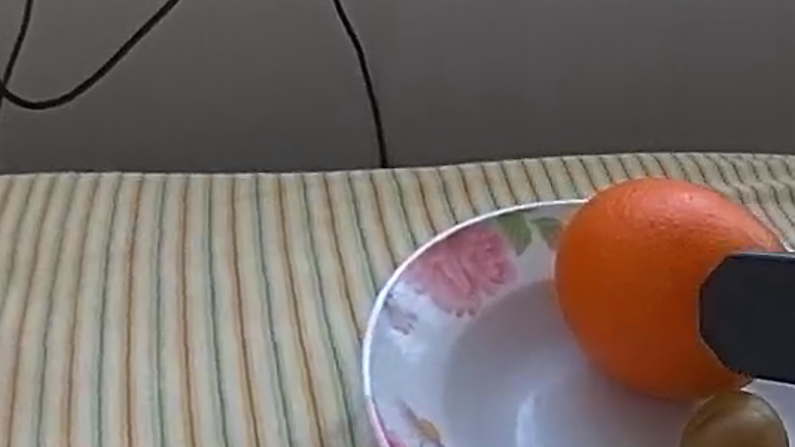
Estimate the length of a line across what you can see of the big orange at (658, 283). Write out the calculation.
Actual size ~ 6.1 cm
Opposite edges: (629, 384), (687, 184)
Apparent size = sqrt((687 - 629)**2 + (384 - 184)**2) = 208 px
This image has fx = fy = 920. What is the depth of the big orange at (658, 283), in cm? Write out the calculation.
Distance = focal length * actual size / apparent size = 920 * 6.1 / 208 = 27.0 cm
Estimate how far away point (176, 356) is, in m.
0.28
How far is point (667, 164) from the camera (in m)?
0.41
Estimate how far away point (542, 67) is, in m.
0.54
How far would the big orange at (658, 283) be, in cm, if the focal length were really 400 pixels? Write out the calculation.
Distance = focal length * actual size / apparent size = 400 * 6.1 / 208 = 11.7 cm
